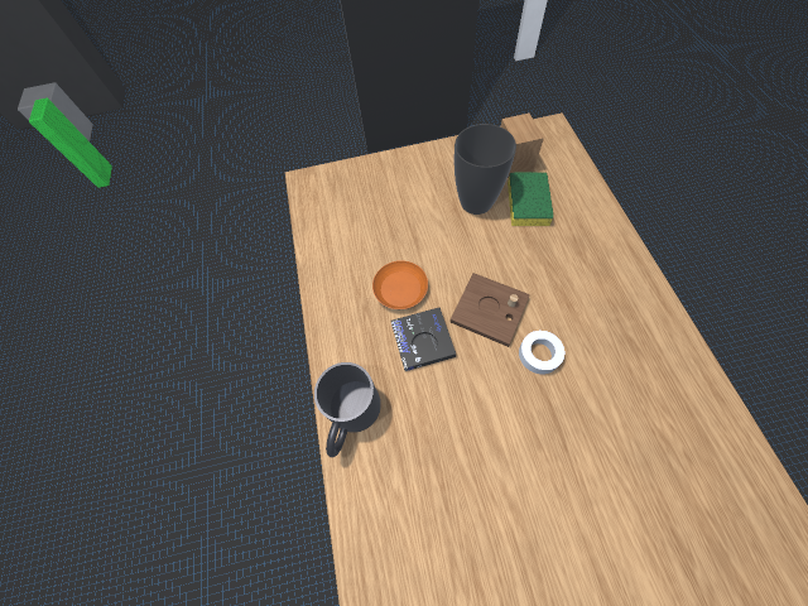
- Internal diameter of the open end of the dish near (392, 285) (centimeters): 8 cm
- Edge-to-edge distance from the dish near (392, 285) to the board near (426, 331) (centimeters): 1 cm
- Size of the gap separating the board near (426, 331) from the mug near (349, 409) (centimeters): 5 cm
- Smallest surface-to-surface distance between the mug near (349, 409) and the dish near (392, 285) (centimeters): 11 cm
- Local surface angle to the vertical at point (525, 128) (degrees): 90°
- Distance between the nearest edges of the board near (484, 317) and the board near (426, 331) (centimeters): 1 cm
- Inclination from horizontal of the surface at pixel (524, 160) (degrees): 90°
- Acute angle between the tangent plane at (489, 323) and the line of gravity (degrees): 90°
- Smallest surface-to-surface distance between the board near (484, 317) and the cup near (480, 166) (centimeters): 11 cm
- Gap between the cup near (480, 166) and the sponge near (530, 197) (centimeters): 2 cm
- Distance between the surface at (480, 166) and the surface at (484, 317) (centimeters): 21 cm
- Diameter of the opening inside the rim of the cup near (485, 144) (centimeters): 8 cm
